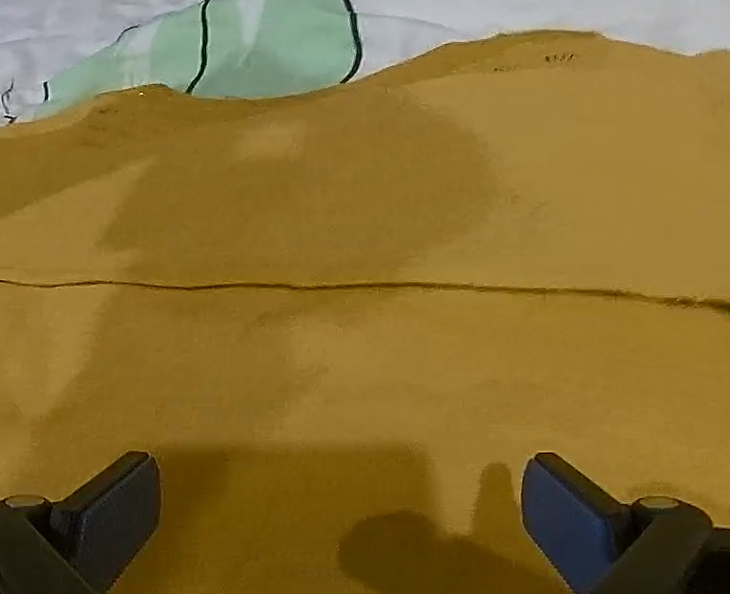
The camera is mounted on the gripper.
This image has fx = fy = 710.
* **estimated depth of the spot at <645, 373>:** 7.1 in.
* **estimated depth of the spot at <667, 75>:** 10.4 in.
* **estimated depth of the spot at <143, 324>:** 9.5 in.
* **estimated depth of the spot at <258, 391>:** 8.2 in.
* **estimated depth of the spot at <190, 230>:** 10.7 in.
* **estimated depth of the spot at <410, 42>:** 12.7 in.
